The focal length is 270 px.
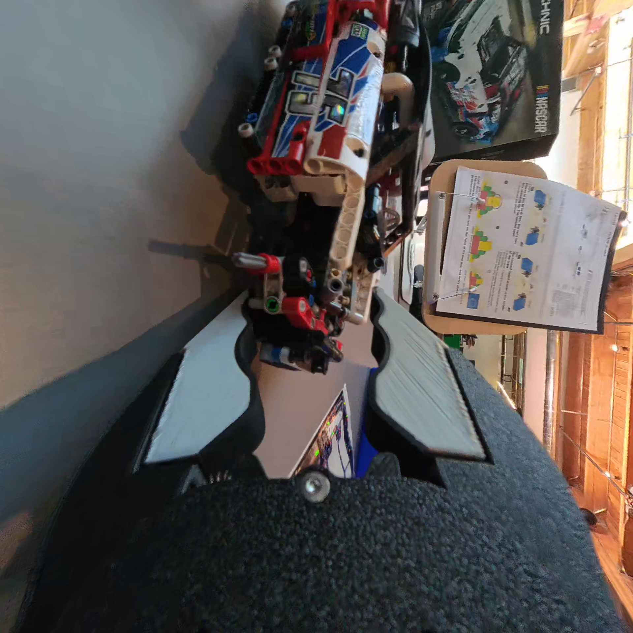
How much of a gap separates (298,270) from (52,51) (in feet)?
0.309

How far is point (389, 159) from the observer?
0.392ft

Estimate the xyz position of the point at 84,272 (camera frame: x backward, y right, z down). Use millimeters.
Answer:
(-85, -75, -14)

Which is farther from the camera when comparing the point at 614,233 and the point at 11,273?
the point at 614,233

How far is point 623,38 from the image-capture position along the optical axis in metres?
4.615

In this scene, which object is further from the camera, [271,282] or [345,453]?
[345,453]

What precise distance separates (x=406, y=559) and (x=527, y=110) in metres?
0.752

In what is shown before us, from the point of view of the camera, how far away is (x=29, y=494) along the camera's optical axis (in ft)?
0.252

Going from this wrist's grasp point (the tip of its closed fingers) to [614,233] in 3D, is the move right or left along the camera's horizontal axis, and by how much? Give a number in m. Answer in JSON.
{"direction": "right", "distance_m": 0.687}

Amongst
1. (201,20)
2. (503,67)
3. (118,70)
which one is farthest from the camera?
(503,67)

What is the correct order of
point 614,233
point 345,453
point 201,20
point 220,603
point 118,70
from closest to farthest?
point 220,603, point 118,70, point 201,20, point 345,453, point 614,233

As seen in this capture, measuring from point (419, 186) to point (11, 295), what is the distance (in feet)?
0.519

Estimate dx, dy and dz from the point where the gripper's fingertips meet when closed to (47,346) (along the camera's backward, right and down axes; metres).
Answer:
(0.074, -0.079, 0.023)

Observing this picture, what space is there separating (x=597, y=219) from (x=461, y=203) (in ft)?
1.113

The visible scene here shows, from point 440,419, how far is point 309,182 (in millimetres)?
101

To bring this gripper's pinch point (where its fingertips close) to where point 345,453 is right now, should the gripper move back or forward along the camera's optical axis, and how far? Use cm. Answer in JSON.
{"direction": "forward", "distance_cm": 16.6}

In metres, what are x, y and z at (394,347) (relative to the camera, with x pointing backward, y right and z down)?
(-0.094, 0.028, 0.011)

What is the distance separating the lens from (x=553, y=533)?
49mm

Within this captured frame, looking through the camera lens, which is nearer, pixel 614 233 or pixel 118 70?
pixel 118 70

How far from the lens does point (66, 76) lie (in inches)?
3.11

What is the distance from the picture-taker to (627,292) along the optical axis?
4594mm

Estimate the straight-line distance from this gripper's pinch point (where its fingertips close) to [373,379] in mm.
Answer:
80

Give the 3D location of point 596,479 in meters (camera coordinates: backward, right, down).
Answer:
(-4.971, 5.243, 3.046)

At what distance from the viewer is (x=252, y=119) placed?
0.115m

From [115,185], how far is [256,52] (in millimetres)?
124

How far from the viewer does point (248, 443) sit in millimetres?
72

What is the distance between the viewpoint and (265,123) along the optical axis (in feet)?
0.368
